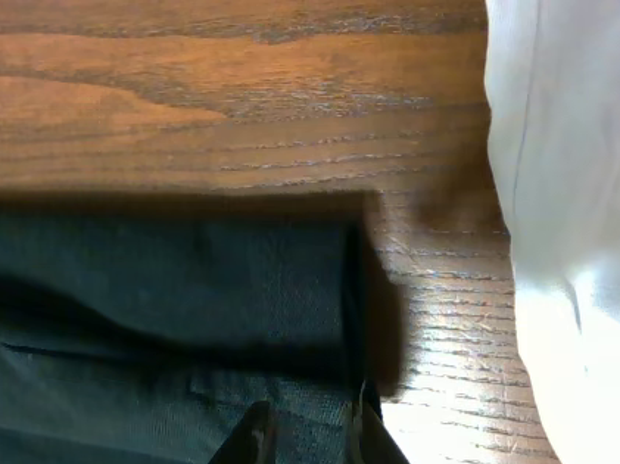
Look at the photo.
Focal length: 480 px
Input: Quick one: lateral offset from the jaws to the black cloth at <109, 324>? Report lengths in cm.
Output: Left 7.2 centimetres
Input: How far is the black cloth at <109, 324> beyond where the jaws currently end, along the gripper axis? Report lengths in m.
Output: About 0.072 metres
